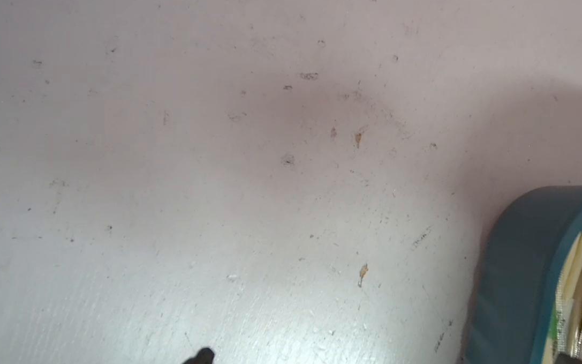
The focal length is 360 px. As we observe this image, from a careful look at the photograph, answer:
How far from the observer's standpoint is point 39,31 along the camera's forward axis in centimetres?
16.6

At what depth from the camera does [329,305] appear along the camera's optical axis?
0.570ft

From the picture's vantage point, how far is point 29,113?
0.551 feet

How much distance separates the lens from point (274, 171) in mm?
170

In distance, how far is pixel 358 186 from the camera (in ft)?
0.558

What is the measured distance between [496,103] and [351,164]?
0.083 metres

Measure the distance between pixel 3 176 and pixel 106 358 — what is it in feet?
0.257

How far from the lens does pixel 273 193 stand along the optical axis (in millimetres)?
170

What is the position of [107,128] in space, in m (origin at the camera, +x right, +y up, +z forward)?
(-0.071, 0.021, 0.168)

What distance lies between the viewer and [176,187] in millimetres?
170

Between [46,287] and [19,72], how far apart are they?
0.259 feet

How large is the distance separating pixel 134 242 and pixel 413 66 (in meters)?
0.144

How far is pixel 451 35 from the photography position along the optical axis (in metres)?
0.166

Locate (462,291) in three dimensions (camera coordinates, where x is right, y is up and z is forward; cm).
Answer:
(9.0, -5.4, 17.4)

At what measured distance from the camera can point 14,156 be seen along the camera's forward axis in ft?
0.554

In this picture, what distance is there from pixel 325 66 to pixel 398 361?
141 mm

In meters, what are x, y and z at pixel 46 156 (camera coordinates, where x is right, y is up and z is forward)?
(-0.092, 0.010, 0.169)

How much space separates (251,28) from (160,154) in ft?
0.209
